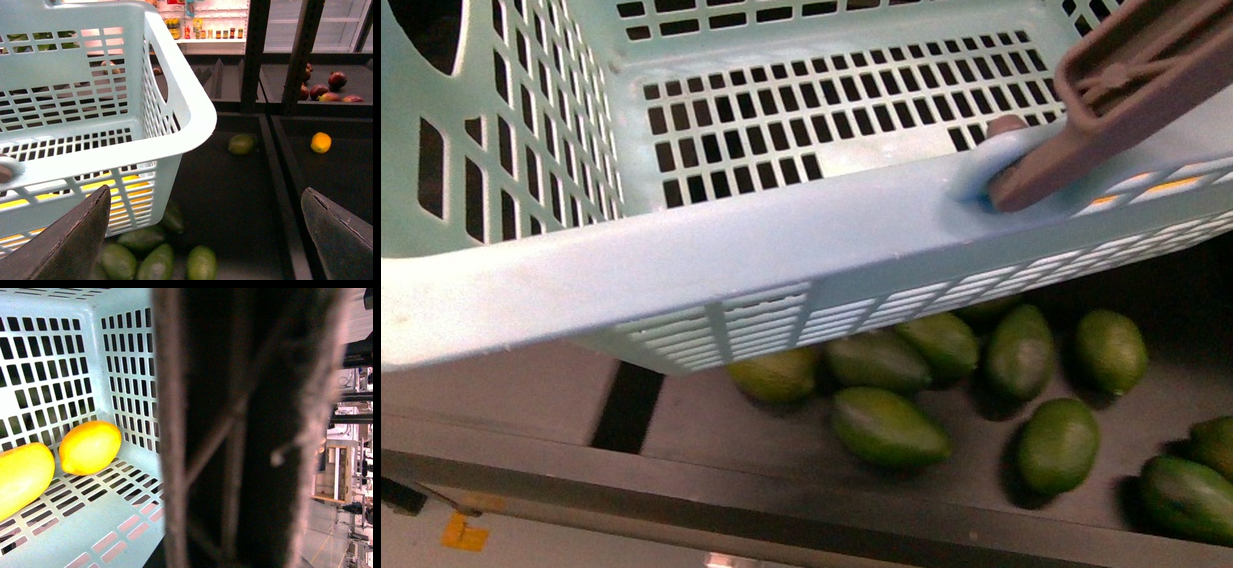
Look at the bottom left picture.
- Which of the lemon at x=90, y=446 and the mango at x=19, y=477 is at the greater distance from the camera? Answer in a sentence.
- In terms of distance to the camera, between the lemon at x=90, y=446 and the mango at x=19, y=477 the larger belongs to the lemon.
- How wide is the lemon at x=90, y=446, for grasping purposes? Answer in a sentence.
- The real-world width of the lemon at x=90, y=446 is close to 7.7 cm.
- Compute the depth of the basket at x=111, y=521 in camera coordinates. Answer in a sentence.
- In camera coordinates, the basket at x=111, y=521 has a depth of 25.6 cm.
